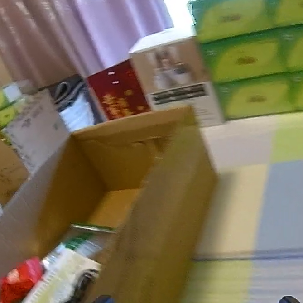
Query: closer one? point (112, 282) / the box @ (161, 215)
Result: point (112, 282)
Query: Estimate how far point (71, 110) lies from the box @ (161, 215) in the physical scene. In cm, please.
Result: 130.5 centimeters
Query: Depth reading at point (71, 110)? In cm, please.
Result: 155.0 centimeters
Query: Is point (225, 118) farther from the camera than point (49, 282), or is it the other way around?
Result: point (225, 118)
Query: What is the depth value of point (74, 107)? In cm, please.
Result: 156.6 centimeters
